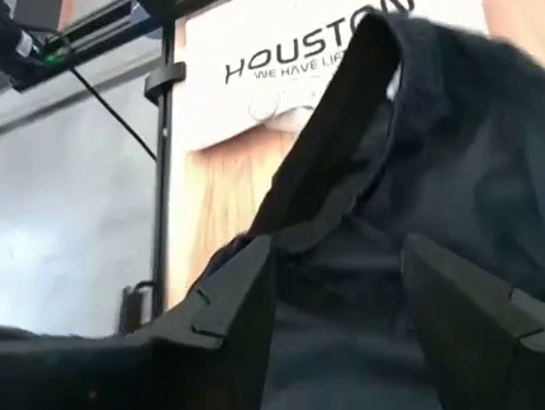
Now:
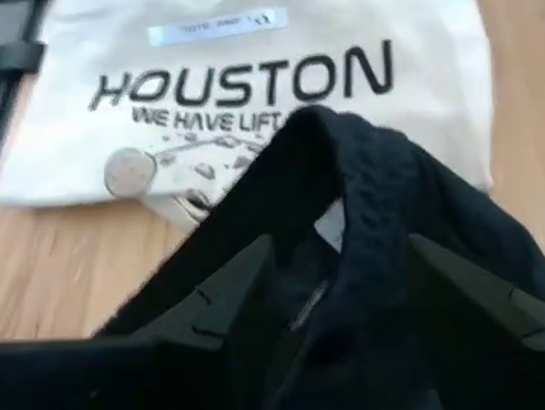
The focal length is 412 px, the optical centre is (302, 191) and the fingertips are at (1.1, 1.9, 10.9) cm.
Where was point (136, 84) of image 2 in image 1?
[250, 61]
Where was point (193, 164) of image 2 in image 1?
[299, 93]
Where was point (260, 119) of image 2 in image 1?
[335, 57]
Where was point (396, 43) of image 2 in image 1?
out of view
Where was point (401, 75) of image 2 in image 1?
out of view
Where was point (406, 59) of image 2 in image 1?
out of view
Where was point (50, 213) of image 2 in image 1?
[214, 149]
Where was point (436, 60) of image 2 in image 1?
out of view
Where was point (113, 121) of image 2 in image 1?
[241, 84]
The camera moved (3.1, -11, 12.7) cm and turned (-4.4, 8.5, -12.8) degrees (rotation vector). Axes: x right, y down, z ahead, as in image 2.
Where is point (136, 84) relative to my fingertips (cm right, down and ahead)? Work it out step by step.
In image 1: (250, 61)
Lens distortion: small
With the camera's turn undone = (250, 61) rotated by (4.4, -8.5, 12.8) degrees = (220, 6)
Parallax in x = 220 − 136 = 84 px
Pixels from centre = 220 − 302 = -82 px
Depth = (focal length × move right − pixels from centre × move ahead) ÷ parallax = (412 × 3.1 − (-82) × 12.7) ÷ 84 = (1277.2 − (-1041.4)) ÷ 84 = 2318.6 ÷ 84 = 27.6 cm
Right of the camera = (x − centre x) × depth ÷ focal length = (136 − 302) × 27.6 ÷ 412 = -11.1 cm
Down from the camera = (y − centre y) × depth ÷ focal length = (84 − 191) × 27.6 ÷ 412 = -7.2 cm
Offset = (right, down, depth) − fingertips = (-11.1, -7.2, 27.6) − (1.1, 1.9, 10.9) = (-12.2, -9.1, 16.7) cm
Between the fingers? no
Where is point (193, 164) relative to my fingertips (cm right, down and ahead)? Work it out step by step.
In image 1: (299, 93)
Lens distortion: small
With the camera's turn undone = (299, 93) rotated by (4.4, -8.5, 12.8) degrees = (263, 53)
Parallax in y = 53 − 164 = -111 px
Pixels from centre = 53 − 191 = -138 px
Depth = (focal length × move down − pixels from centre × move ahead) ÷ parallax = (412 × (-11) − (-138) × 12.7) ÷ (-111) = (-4532 − (-1752.6)) ÷ (-111) = -2779.4 ÷ (-111) = 25.0 cm
Right of the camera = (x − centre x) × depth ÷ focal length = (193 − 302) × 25.0 ÷ 412 = -6.6 cm
Down from the camera = (y − centre y) × depth ÷ focal length = (164 − 191) × 25.0 ÷ 412 = -1.6 cm
Offset = (right, down, depth) − fingertips = (-6.6, -1.6, 25.0) − (1.1, 1.9, 10.9) = (-7.7, -3.5, 14.1) cm
Between the fingers? no
